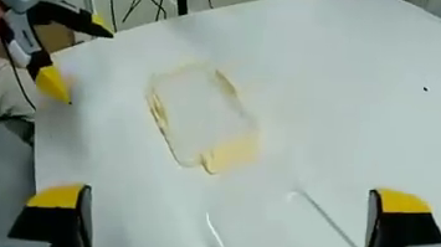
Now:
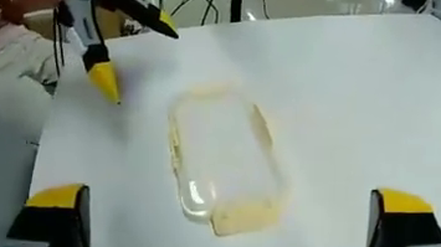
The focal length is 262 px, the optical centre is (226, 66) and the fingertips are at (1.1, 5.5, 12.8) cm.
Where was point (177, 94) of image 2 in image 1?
[149, 78]
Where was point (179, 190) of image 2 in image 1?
[169, 146]
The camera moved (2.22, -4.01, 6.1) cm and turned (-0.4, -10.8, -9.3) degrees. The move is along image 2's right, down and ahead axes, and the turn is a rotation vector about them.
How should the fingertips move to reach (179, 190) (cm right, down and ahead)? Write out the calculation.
Match in image 1: (169, 146)
Lens distortion: too large to triangulate
Depth by eye: about 23.6 cm
Right of the camera: about -4.6 cm
Down from the camera: about 12.3 cm
From the fingertips = (right, down, depth) - fingertips = (-4.6, 12.3, 23.6) - (1.1, 5.5, 12.8) = (-5.7, 6.8, 10.8) cm
Is that point where the fingertips would close? no
